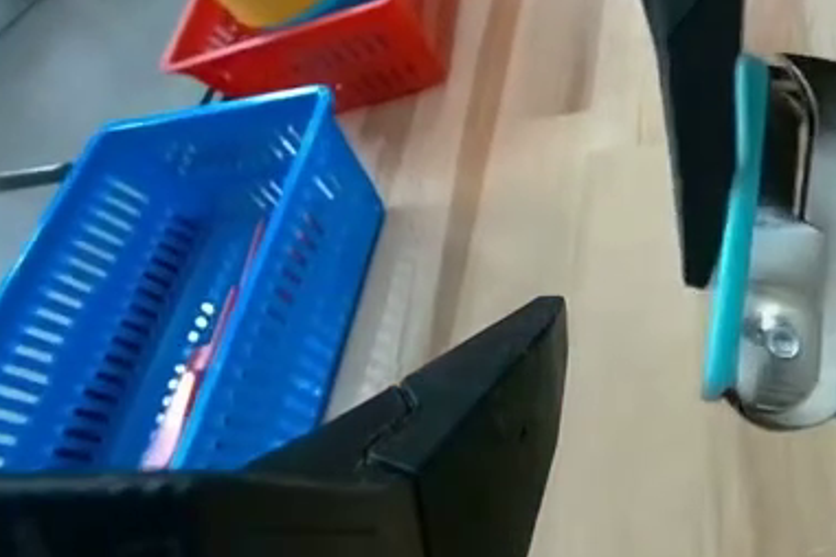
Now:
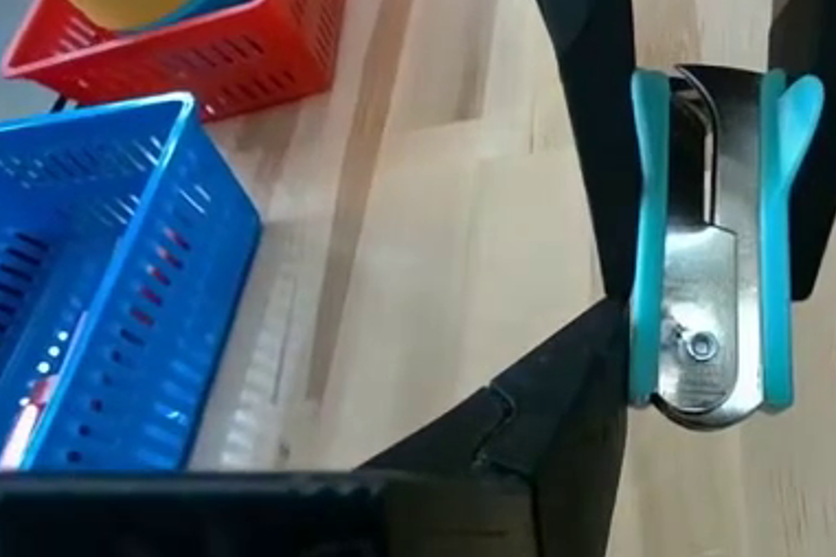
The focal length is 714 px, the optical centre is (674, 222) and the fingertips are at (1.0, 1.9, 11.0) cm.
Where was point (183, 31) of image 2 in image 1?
[317, 28]
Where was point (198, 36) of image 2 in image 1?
[330, 32]
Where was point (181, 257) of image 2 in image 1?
[315, 240]
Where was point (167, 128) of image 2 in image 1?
[306, 120]
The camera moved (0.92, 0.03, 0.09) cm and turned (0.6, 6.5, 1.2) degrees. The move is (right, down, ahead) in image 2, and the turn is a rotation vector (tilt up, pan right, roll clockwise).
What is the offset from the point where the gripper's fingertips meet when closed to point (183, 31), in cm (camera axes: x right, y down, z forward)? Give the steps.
In image 1: (317, 28)
Lens distortion: small, but the point shifts too little to triangulate reliably
Depth ≈ 26.8 cm
Right of the camera ≈ -18.7 cm
Down from the camera ≈ -7.3 cm
From the fingertips = (right, down, depth) - fingertips = (-18.7, -7.3, 26.8) - (1.0, 1.9, 11.0) = (-19.7, -9.2, 15.8) cm
Between the fingers? no
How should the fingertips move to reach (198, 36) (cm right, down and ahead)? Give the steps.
In image 1: (330, 32)
Lens distortion: small, but the point shifts too little to triangulate reliably
Depth ≈ 27.2 cm
Right of the camera ≈ -18.4 cm
Down from the camera ≈ -7.2 cm
From the fingertips = (right, down, depth) - fingertips = (-18.4, -7.2, 27.2) - (1.0, 1.9, 11.0) = (-19.4, -9.1, 16.2) cm
Between the fingers? no
